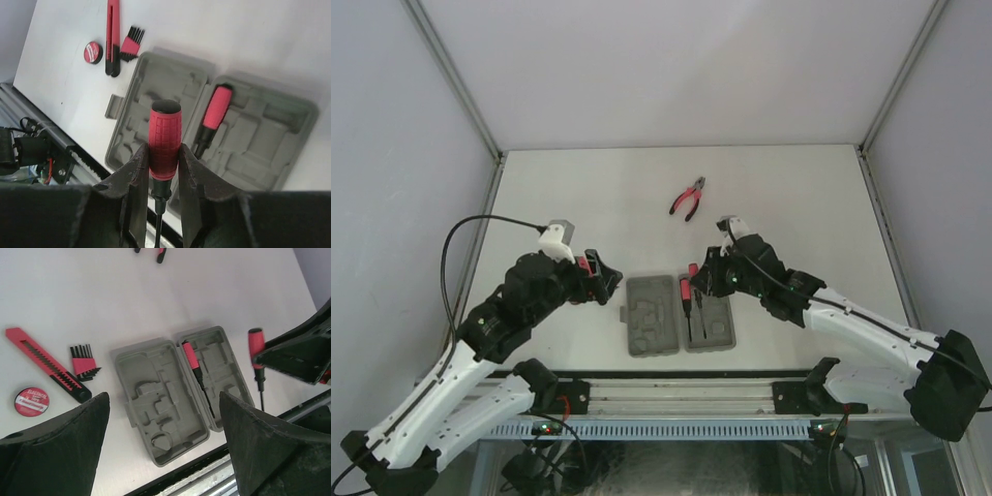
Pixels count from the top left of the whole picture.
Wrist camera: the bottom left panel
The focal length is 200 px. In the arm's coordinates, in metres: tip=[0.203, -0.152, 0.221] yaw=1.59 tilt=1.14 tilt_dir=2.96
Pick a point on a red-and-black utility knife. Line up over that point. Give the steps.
Red-and-black utility knife: pixel (47, 364)
Going straight down, the gripper lands at: (116, 410)
Error right in the image: about -0.110 m
Error up in the image: about 0.067 m
Image right, in the arm's axes = (cos(yaw), sin(yaw)) = (cos(1.59), sin(1.59)) = (-0.019, 1.000)
Image up, in the arm's axes = (-sin(yaw), cos(yaw)) = (-1.000, -0.019)
Move = error right * image right + error up * image up = -0.110 * (-0.019, 1.000) + 0.067 * (-1.000, -0.019) = (-0.065, -0.111) m
Target = tip + move = (0.203, -0.152) + (-0.065, -0.111) = (0.138, -0.263) m
Distance to move = sqrt((-0.065)^2 + (-0.111)^2) = 0.129 m
Already lined up (within 0.02 m)? 0.129 >= 0.02, so no
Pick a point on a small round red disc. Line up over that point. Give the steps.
Small round red disc: pixel (32, 398)
Going straight down, the gripper lands at: (116, 410)
Error right in the image: about -0.123 m
Error up in the image: about 0.014 m
Image right, in the arm's axes = (cos(yaw), sin(yaw)) = (cos(1.59), sin(1.59)) = (-0.019, 1.000)
Image up, in the arm's axes = (-sin(yaw), cos(yaw)) = (-1.000, -0.019)
Move = error right * image right + error up * image up = -0.123 * (-0.019, 1.000) + 0.014 * (-1.000, -0.019) = (-0.012, -0.123) m
Target = tip + move = (0.203, -0.152) + (-0.012, -0.123) = (0.191, -0.275) m
Distance to move = sqrt((-0.012)^2 + (-0.123)^2) = 0.124 m
Already lined up (within 0.02 m)? 0.124 >= 0.02, so no
